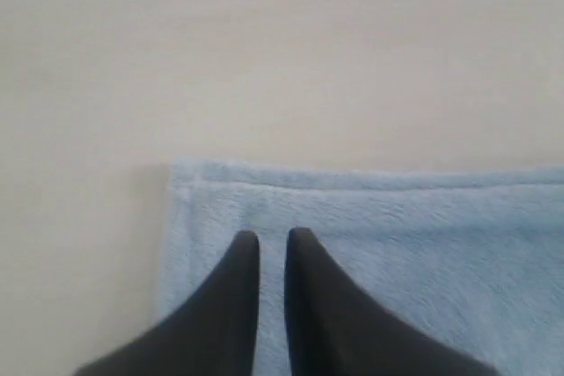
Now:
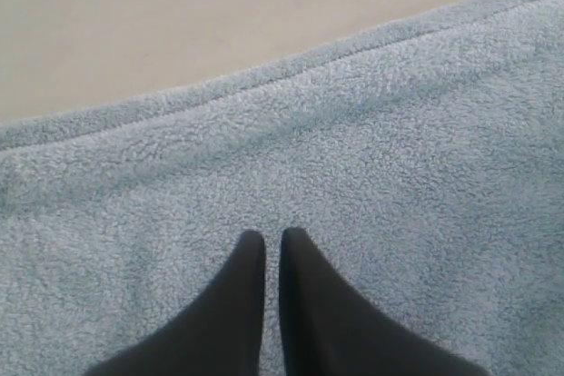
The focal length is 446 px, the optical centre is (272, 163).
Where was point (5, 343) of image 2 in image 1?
hidden
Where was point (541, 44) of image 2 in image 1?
out of view
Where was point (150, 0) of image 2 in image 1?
[378, 100]
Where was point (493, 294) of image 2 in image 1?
out of view
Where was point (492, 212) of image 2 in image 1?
out of view
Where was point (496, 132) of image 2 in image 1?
out of view
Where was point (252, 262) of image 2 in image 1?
on the gripper
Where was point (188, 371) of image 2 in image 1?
on the gripper
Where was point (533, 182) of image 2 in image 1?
out of view
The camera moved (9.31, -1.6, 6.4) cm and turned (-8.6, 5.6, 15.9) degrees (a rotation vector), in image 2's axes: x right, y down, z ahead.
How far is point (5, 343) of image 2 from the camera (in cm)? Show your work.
In image 1: hidden, so can't triangulate
Depth ≈ 19.1 cm
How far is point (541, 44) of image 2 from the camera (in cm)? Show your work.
In image 1: out of view, so can't triangulate
Depth ≈ 25.4 cm
